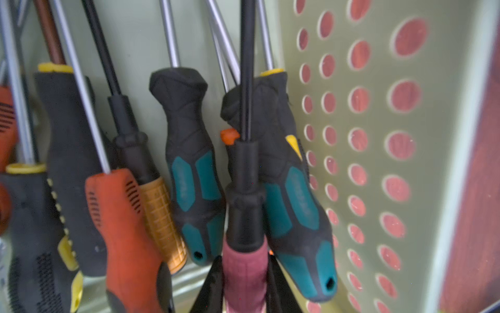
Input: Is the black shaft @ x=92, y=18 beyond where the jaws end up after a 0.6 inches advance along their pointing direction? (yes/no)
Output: Yes
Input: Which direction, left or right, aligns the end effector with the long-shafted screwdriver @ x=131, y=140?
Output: Left
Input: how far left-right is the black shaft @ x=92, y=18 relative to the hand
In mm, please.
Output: 70 millimeters left
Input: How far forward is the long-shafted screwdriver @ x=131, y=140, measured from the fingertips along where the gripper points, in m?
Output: 0.022 meters
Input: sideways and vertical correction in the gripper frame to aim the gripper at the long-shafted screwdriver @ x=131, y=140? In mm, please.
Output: 59 millimeters left, 55 millimeters up
